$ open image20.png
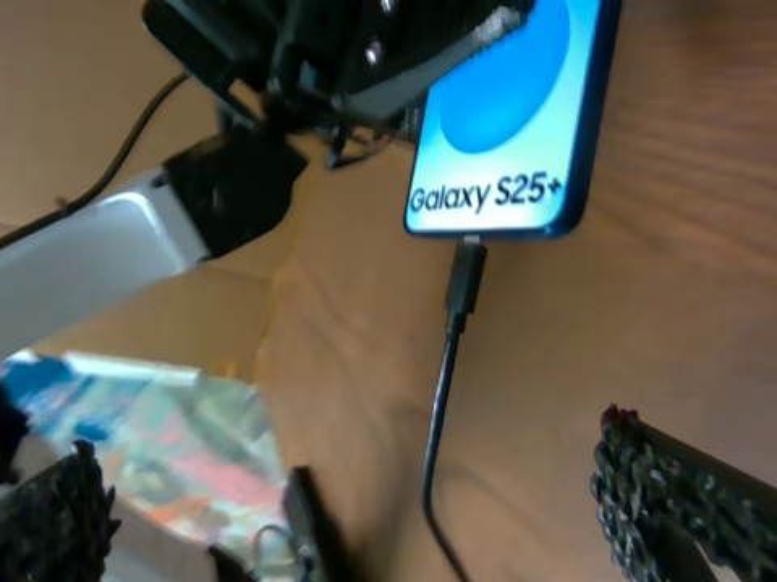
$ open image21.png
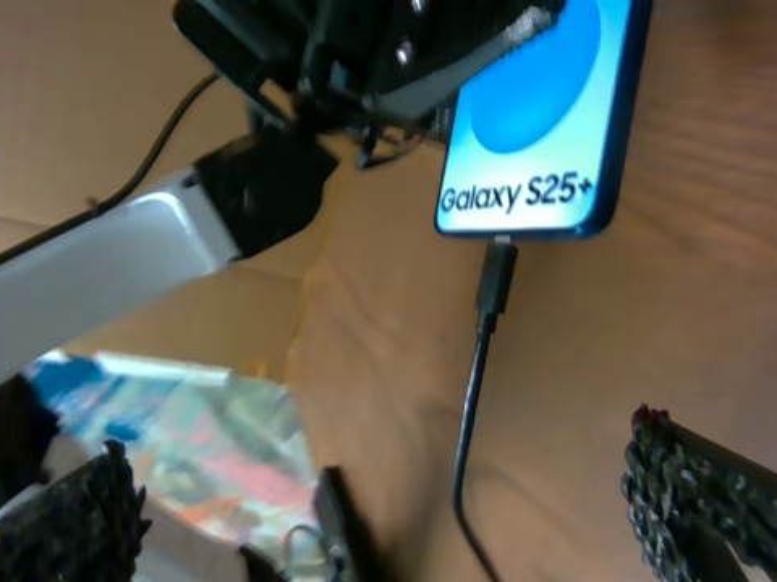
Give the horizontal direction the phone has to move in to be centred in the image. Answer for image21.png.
Left

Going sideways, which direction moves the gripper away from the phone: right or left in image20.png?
Left

